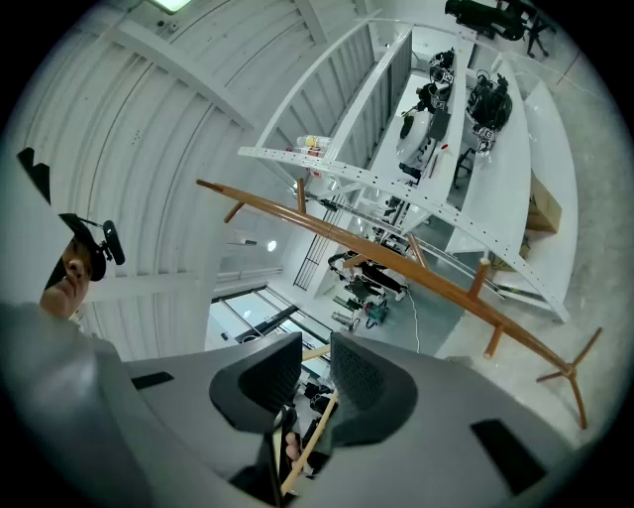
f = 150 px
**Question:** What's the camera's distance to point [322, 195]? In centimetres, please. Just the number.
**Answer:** 107.5

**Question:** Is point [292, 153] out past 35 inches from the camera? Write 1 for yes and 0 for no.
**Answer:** 0

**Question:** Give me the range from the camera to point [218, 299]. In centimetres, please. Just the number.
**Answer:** 432.1

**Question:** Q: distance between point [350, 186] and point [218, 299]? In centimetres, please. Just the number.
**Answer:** 526.4

